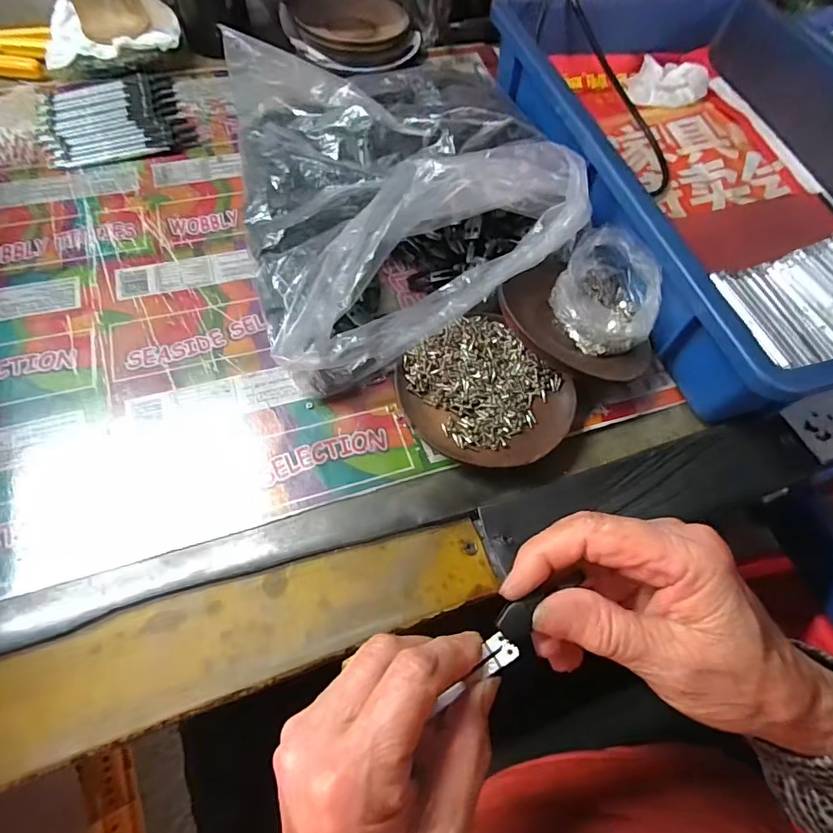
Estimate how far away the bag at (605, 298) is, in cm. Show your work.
Endpoints: (605, 226), (605, 356)
Actual size: about 9.2 cm
Apparent size = 356 - 226 = 130 px
Focal length: about 480 px
Distance = focal length * actual size / apparent size = 480 * 9.2 / 130 = 34.0 cm
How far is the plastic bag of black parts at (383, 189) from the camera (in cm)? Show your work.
Endpoints: (244, 212), (591, 212)
Actual size: about 25.9 cm
Apparent size = 591 - 244 = 347 px
Distance = focal length * actual size / apparent size = 480 * 25.9 / 347 = 35.8 cm
